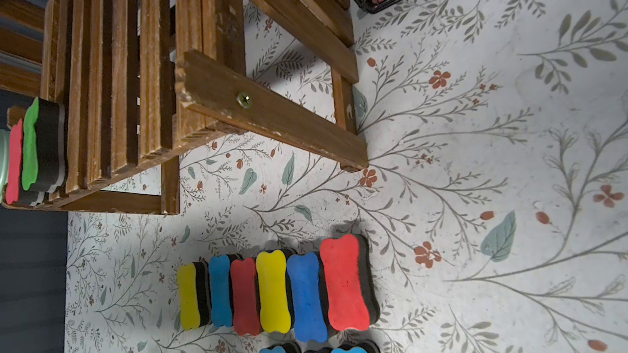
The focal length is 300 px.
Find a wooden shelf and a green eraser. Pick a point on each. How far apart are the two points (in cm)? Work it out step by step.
Wooden shelf: at (129, 75), depth ≈ 20.9 cm
Green eraser: at (30, 142), depth ≈ 25.3 cm
Gap across the image ≈ 11.6 cm
Depth gap = 25.3 − 20.9 = 4.4 cm
Straight-line distance = √(gap across the image² + depth gap²) = √(11.6² + 4.4²) = 12.4 cm
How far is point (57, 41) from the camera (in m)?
0.313
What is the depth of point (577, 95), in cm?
19.1
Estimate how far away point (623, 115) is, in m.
0.179
